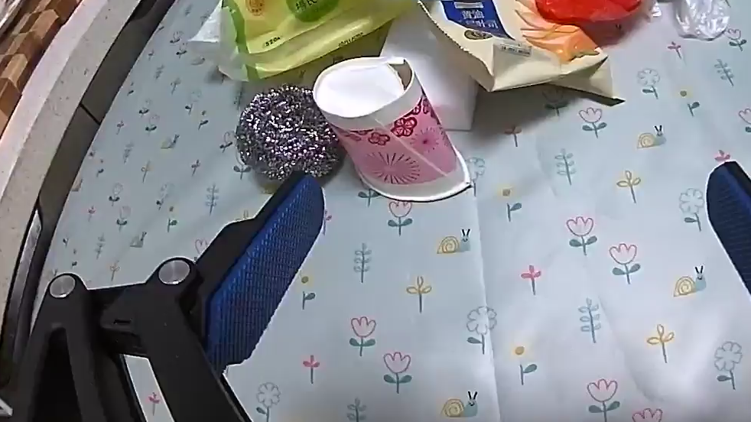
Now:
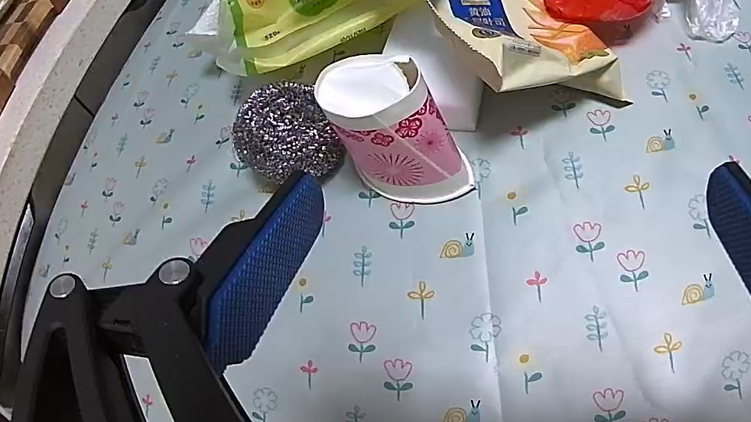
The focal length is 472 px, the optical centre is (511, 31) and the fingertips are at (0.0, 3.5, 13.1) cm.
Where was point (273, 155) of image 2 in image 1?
[275, 157]
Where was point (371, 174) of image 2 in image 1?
[369, 173]
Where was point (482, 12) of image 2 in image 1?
[475, 15]
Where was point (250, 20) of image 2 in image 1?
[251, 27]
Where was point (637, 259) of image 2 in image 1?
[629, 252]
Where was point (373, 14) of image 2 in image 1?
[370, 18]
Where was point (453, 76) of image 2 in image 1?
[448, 77]
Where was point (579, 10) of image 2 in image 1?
[569, 11]
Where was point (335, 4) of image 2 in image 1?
[333, 10]
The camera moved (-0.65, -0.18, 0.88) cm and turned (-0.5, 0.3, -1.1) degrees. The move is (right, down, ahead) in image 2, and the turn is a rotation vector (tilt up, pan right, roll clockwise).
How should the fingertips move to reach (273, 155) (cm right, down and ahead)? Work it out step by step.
In image 1: (275, 157)
Lens distortion: too large to triangulate
Depth by eye ≈ 25.3 cm
Right of the camera ≈ -14.4 cm
Down from the camera ≈ 7.5 cm
From the fingertips = (right, down, depth) - fingertips = (-14.4, 7.5, 25.3) - (0.0, 3.5, 13.1) = (-14.4, 4.0, 12.2) cm
Between the fingers? no
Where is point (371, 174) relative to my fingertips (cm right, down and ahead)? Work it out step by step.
In image 1: (369, 173)
Lens distortion: small
Corrected for the turn = (369, 173) rotated by (0.5, -0.3, 1.1) degrees = (364, 166)
Shift in y = 166 - 174 = -8 px, too small to triangulate
Depth by eye ≈ 25.4 cm
Right of the camera ≈ -8.0 cm
Down from the camera ≈ 8.2 cm
From the fingertips = (right, down, depth) - fingertips = (-8.0, 8.2, 25.4) - (0.0, 3.5, 13.1) = (-8.0, 4.7, 12.3) cm
Between the fingers? no
